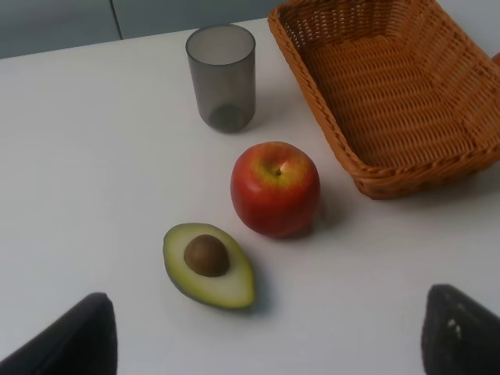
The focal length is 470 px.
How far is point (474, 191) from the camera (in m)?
0.456
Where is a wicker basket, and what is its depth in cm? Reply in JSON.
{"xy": [391, 87], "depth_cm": 53.2}
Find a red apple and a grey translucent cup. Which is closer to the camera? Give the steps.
Red apple: pixel (275, 188), depth ≈ 37.6 cm
Grey translucent cup: pixel (221, 75), depth ≈ 44.1 cm
Comparison: 37.6 < 44.1
Answer: red apple
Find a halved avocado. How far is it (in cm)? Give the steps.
Pixel: (208, 264)
Edge pixels: (166, 266), (251, 266)
Span in the image = 251 − 166 = 85 px
Actual span ≈ 6.7 cm
Depth = focal length × actual span / span in the image = 470 × 6.7 / 85 = 37.0 cm
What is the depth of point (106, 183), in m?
0.468
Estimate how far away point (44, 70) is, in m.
0.578
